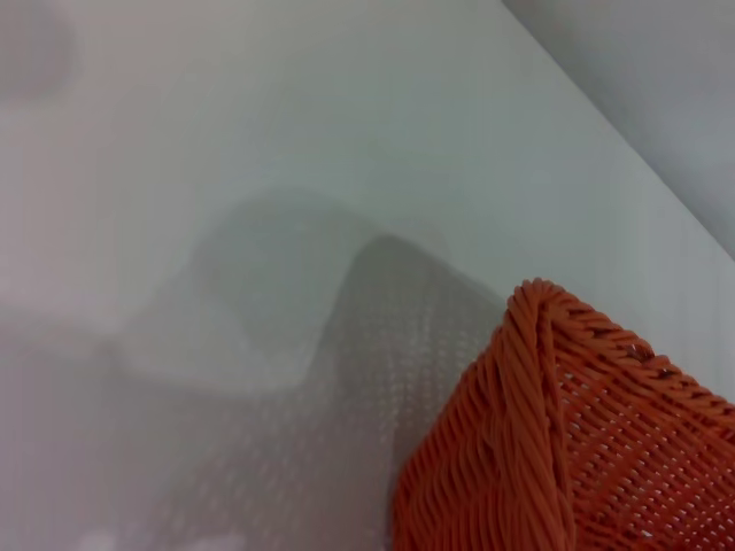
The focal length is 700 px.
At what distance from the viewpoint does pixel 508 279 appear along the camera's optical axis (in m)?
0.328

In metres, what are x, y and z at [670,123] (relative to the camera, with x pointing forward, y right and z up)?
(0.432, 0.190, 0.095)

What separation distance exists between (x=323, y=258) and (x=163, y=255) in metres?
0.062

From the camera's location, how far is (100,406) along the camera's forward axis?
0.623 feet

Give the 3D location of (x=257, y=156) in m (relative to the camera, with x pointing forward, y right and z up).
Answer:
(0.247, -0.036, 0.043)

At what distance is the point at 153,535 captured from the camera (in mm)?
194

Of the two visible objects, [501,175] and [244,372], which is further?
[501,175]

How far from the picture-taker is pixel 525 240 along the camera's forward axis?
34.3 centimetres

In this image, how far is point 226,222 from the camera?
0.763 feet

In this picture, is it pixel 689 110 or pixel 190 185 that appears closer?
pixel 190 185

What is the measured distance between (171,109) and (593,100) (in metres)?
0.298

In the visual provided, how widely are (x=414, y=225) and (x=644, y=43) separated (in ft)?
0.635

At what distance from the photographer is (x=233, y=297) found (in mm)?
228

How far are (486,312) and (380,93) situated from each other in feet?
0.349

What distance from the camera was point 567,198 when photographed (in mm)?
377

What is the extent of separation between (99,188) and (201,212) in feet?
0.108

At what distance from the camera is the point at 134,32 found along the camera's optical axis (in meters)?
0.221

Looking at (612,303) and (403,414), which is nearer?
(403,414)

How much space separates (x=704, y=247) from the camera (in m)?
0.493

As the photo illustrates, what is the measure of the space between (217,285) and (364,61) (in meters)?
0.123

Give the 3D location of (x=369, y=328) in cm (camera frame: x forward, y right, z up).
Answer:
(26.3, 0.4, -1.9)
